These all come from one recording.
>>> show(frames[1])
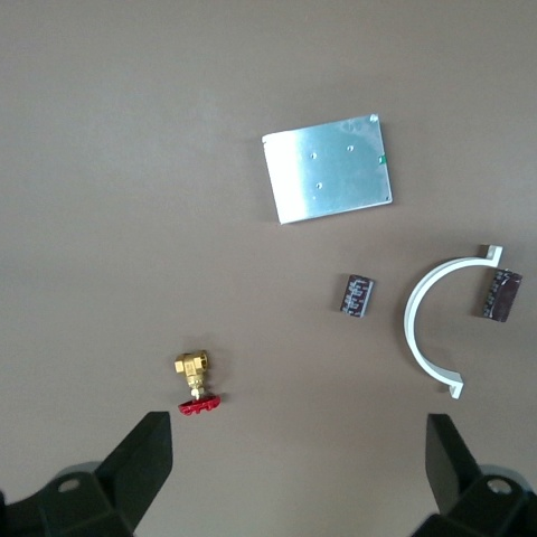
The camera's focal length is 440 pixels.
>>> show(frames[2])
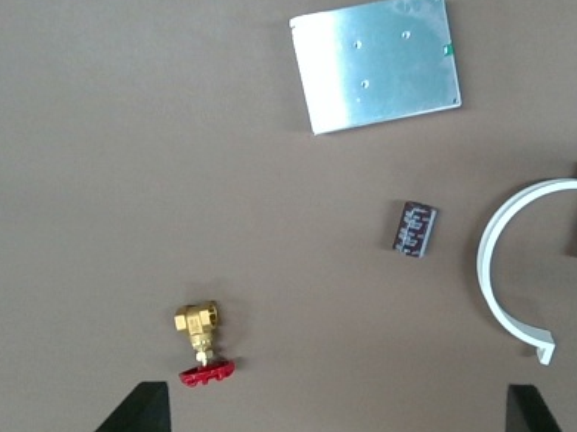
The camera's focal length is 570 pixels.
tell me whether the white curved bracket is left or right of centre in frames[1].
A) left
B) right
B
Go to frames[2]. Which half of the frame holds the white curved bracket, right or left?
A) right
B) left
A
